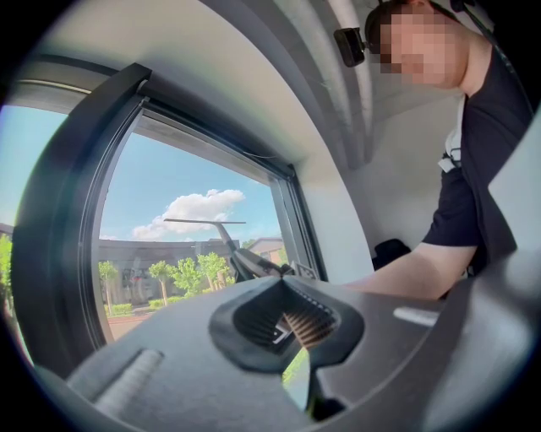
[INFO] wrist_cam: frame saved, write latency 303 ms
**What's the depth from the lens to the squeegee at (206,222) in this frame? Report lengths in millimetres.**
432 millimeters

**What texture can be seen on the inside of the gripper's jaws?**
Rows of ridges

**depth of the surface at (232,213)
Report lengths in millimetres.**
533 millimeters

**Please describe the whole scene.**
A gripper with dark jaws is in front of a large dark-framed window, with a T-shaped tool at its tip. A person in a dark short-sleeved top, with their face blurred out, stands on the right. Outside there are green trees, a building and a blue sky with a white cloud.

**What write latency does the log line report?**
The log line reports a write latency of 303 ms.

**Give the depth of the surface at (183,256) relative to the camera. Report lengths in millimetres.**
339 millimeters

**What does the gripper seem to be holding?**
It seems to be holding a T-shaped tool that looks like a squeegee.

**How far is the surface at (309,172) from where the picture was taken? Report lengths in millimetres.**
737 millimeters

